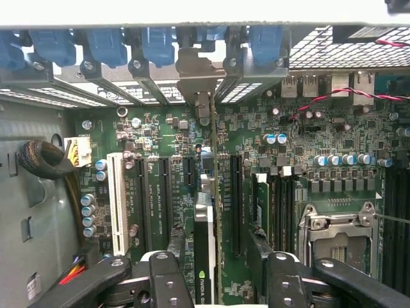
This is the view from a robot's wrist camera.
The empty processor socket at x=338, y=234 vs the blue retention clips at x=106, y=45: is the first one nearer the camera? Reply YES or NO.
NO.
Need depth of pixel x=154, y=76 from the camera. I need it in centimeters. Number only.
11.3
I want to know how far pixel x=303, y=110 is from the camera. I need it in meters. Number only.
0.218
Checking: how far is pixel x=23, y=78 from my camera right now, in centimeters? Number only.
10.5
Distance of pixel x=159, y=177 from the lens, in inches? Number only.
8.6
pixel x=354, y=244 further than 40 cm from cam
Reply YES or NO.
NO.
